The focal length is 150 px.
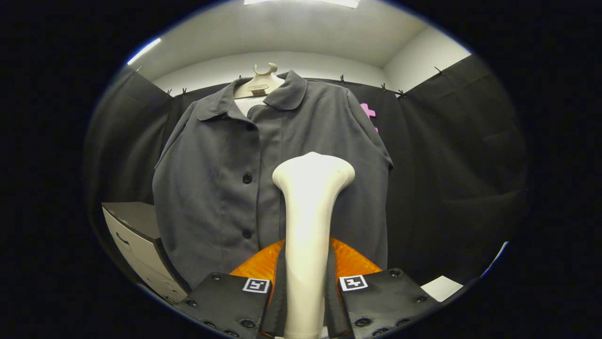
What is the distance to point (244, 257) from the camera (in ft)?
0.628

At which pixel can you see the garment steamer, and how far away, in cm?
[308, 226], 11.8 cm

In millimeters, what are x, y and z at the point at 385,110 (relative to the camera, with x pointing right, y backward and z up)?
(626, -968, 575)

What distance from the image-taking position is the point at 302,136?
0.791 feet

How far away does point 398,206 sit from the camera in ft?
2.898

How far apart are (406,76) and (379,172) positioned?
2079 mm

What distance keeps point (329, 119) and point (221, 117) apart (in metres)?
0.199

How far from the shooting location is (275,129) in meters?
0.239

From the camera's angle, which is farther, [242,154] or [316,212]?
[242,154]

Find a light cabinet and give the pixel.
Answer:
[136, 235]

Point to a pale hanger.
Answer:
(261,82)

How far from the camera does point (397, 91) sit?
3.465 ft

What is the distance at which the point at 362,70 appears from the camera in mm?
1547

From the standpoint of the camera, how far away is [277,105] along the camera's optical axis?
24.6cm

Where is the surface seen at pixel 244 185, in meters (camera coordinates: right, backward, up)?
(-0.087, -0.213, -0.016)

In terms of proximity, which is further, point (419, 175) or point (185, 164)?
point (419, 175)

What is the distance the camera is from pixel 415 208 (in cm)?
86.7

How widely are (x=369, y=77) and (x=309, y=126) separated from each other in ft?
6.943

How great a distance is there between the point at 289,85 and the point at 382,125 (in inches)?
36.44

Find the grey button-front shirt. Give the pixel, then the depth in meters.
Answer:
(211, 188), 0.216 meters

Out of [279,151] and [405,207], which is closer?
[279,151]
